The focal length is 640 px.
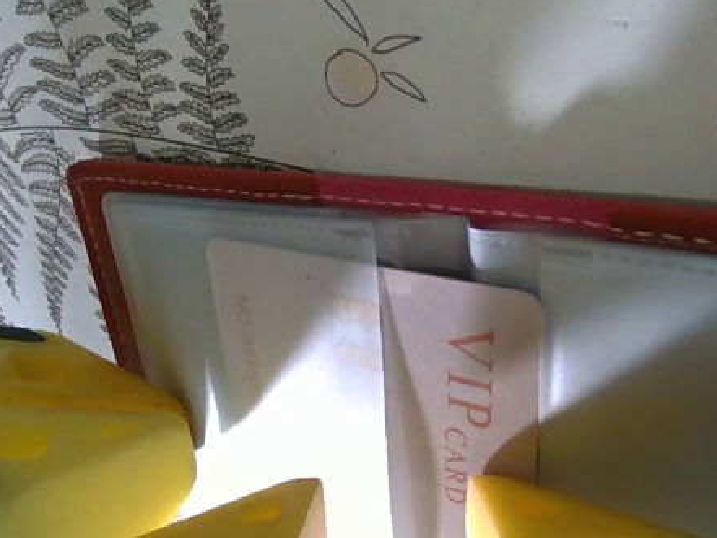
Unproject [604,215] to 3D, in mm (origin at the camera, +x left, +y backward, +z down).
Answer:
(-29, -73, -6)

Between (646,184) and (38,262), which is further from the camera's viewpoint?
(38,262)

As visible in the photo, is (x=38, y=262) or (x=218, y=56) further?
(x=38, y=262)

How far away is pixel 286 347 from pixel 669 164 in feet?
0.212

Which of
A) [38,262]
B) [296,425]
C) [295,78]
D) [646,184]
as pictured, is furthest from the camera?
[38,262]

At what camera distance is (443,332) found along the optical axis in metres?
0.088

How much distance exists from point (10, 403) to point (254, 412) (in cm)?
4.0

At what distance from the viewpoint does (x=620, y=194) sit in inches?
2.84

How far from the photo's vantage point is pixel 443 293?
86mm

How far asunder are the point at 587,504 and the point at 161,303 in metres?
0.082

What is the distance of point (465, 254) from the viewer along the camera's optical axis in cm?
8.3

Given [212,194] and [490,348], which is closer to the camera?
[490,348]

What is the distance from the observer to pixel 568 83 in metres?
0.071

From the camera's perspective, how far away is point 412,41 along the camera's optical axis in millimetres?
80

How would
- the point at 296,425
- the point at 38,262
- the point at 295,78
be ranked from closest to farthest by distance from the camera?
the point at 295,78 < the point at 296,425 < the point at 38,262

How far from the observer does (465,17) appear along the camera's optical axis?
0.075m

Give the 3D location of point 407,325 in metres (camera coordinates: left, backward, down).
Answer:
(-0.007, -0.091, 0.008)

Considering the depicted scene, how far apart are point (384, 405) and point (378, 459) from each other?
0.038 feet

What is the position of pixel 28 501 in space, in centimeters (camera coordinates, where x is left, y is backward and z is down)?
(4.7, -9.1, 3.3)

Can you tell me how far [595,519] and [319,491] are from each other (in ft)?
0.118

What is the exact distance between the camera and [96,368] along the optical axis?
127mm

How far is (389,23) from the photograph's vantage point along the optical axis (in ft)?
0.264
